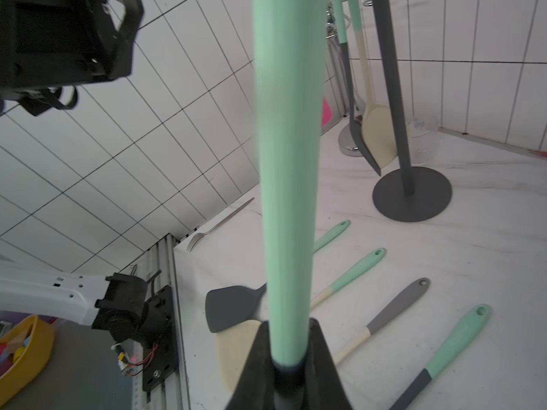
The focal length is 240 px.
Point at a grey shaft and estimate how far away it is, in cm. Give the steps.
Location: (407, 296)
Edge pixels: (368, 329), (428, 279)
Size in the image = sqrt((428 - 368)^2 + (329 - 279)^2) = 78 px
True size ≈ 11.7 cm
Distance = focal length * true size / size in the image = 240 * 11.7 / 78 = 36.0 cm
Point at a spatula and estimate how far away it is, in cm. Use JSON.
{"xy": [232, 302], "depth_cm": 45.5}
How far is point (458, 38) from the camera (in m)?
0.440
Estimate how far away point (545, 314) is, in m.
0.282
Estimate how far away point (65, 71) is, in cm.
18.4
